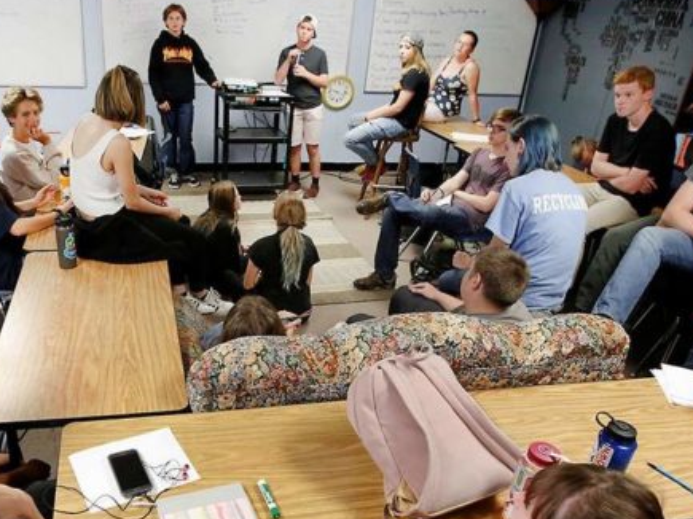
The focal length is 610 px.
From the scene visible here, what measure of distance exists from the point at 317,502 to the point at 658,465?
99cm

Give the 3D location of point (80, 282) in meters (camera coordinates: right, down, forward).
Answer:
(-1.15, 0.10, 2.51)

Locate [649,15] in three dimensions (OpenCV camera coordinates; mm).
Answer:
(2789, -2263, 6647)

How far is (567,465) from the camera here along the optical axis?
3.76 ft

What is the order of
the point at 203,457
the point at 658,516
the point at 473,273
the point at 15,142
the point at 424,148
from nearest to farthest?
1. the point at 658,516
2. the point at 203,457
3. the point at 473,273
4. the point at 15,142
5. the point at 424,148

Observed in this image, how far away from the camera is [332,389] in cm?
188

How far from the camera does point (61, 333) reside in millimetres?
2103

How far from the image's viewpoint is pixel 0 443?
2119 millimetres

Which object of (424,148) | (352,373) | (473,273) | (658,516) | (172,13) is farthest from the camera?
(424,148)

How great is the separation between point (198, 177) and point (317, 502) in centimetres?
549

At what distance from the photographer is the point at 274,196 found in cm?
624

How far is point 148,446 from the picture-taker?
155 cm

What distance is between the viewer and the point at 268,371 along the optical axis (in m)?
1.80

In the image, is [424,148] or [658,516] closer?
[658,516]

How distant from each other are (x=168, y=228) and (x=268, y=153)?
162 inches

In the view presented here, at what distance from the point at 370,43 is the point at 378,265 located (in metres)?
3.56

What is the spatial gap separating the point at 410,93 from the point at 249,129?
192cm

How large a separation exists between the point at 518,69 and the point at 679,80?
202 cm

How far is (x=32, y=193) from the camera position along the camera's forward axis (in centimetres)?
356

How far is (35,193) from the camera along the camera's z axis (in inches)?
140

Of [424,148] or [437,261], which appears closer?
[437,261]

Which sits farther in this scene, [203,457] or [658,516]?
[203,457]

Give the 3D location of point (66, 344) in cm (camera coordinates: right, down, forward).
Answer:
(-100, 30, 204)
